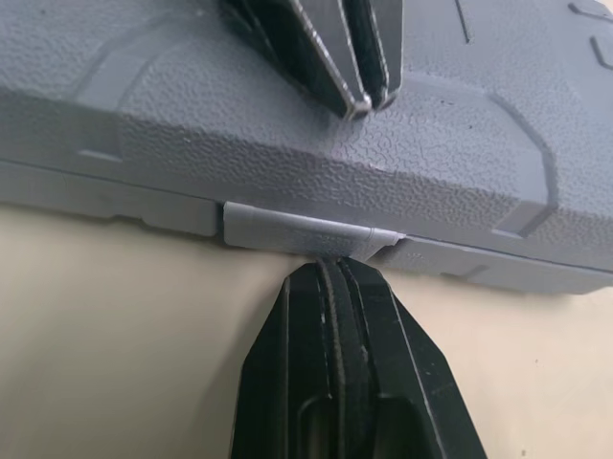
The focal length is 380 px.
(1) Pixel (517, 339) and the small grey latch at (306, 233): which is further from the camera?
Solution: pixel (517, 339)
(2) What's the z-distance of pixel (62, 59) from the camera? (Unit: cm)
Solution: 6
(3) What's the depth of pixel (422, 294) in this frame? (Unit: cm)
Solution: 11
(4) Give me the range from the camera to pixel (494, 159). (Unit: cm)
Solution: 7
(5) In three-dimensional space, how far apart are pixel (553, 227) and the small grey latch at (306, 233)? (Unit: cm)
Solution: 5
(6) camera to pixel (553, 227) distance pls
(Unit: cm)
Solution: 8
